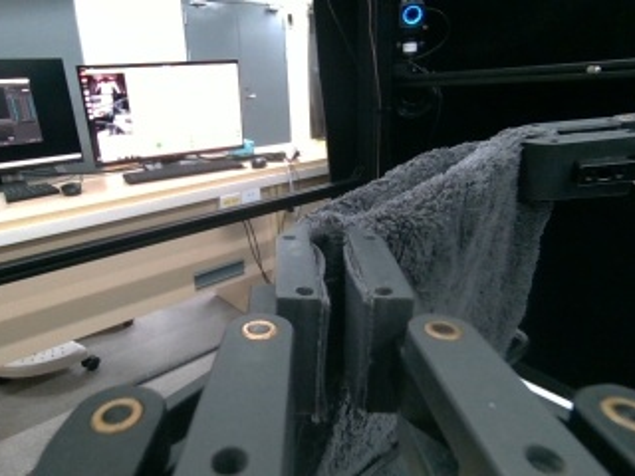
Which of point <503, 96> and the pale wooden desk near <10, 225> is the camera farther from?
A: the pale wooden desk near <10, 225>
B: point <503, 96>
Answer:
B
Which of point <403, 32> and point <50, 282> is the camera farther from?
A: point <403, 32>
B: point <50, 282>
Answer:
A
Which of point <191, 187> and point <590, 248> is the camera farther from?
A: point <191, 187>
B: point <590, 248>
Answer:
A
